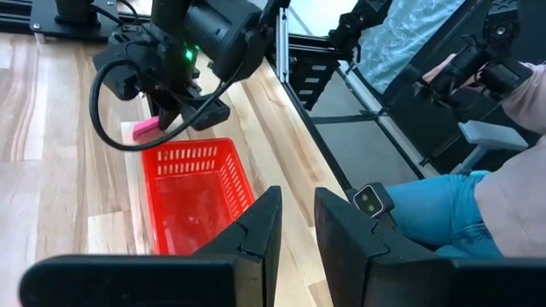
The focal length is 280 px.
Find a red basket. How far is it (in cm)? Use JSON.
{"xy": [198, 187], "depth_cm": 37.7}
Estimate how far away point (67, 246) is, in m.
0.283
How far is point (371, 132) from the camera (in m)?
2.198
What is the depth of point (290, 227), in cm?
38.9
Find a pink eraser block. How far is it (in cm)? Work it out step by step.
Location: (147, 126)
Edge pixels: (132, 133), (158, 121)
Size in pixels = √((158 − 132)² + (133 − 121)²) = 29 px
Real size ≈ 3.8 cm
Depth = focal length × real size ÷ size in pixels = 280 × 3.8 ÷ 29 = 36.7 cm
